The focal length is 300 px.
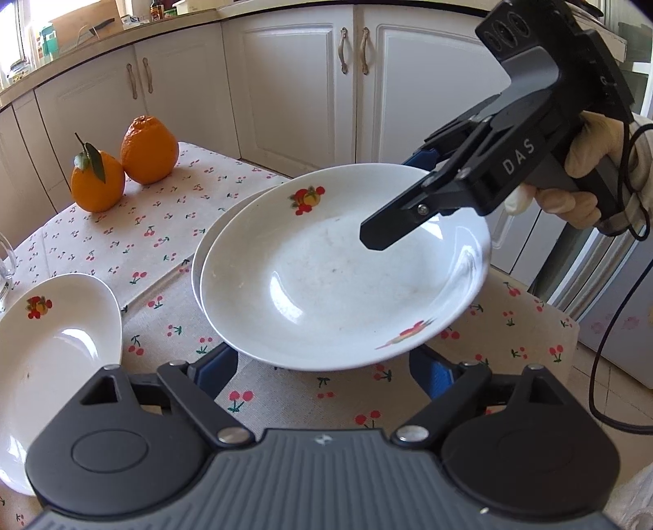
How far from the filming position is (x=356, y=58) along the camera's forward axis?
0.68 metres

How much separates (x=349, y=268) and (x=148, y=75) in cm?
111.9

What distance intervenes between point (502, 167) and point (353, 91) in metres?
0.82

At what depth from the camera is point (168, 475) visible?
0.04 m

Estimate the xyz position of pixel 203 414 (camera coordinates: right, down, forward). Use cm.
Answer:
(-3.0, 3.5, 6.6)

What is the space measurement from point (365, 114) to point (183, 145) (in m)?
0.57

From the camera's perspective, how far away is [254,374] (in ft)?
0.57

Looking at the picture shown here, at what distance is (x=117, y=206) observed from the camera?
32.1cm

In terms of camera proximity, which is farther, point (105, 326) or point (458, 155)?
point (105, 326)

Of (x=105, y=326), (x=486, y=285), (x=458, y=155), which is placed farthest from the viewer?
(x=486, y=285)

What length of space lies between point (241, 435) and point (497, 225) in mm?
872

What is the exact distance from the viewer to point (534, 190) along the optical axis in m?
0.15

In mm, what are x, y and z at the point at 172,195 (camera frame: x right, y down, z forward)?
(-182, -95, 326)

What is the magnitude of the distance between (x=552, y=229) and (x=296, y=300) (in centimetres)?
77.9

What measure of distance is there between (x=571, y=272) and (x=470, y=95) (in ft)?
1.51

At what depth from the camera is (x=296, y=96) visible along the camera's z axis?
0.90m

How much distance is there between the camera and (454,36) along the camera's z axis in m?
0.49

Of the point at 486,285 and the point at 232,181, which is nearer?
the point at 486,285

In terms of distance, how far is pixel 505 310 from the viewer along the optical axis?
0.20 metres

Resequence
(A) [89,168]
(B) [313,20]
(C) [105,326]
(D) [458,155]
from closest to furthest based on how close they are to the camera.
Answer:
(D) [458,155]
(C) [105,326]
(A) [89,168]
(B) [313,20]

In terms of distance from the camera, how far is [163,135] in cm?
32.1

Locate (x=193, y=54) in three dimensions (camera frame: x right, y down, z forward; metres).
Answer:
(-0.497, -0.838, 0.856)

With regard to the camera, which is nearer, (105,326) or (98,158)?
(105,326)
